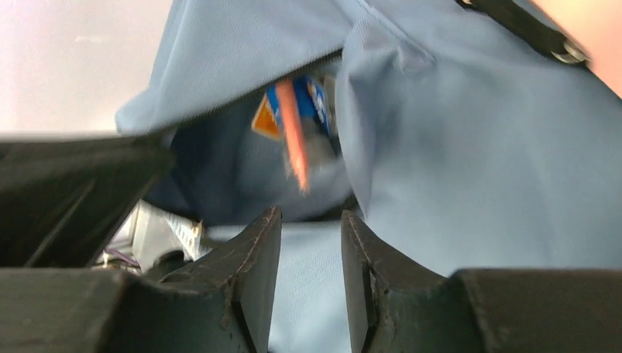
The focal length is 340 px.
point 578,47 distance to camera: 13.9 cm
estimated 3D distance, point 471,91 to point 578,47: 4.5 cm
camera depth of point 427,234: 19.8 cm
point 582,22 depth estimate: 13.8 cm
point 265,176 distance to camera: 26.2 cm
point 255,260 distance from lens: 9.2 cm
